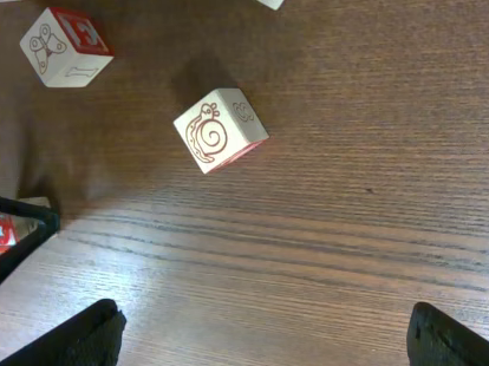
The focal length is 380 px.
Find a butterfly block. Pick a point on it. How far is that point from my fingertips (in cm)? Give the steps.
Where the fingertips would meet: pixel (261, 321), depth ~ 9.5 cm
Butterfly block: pixel (67, 51), depth ~ 20.3 cm
Forward = object depth - fingertip depth = 20.3 - 9.5 = 10.8 cm
Right of the fingertips ~ -10.4 cm
Down from the fingertips ~ -10.4 cm
Total distance = sqrt(forward**2 + right**2 + down**2) = sqrt(10.8**2 + (-10.4)**2 + (-10.4)**2) = 18.2 cm
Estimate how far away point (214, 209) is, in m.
0.230
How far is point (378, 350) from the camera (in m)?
0.213
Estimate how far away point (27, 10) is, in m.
0.245
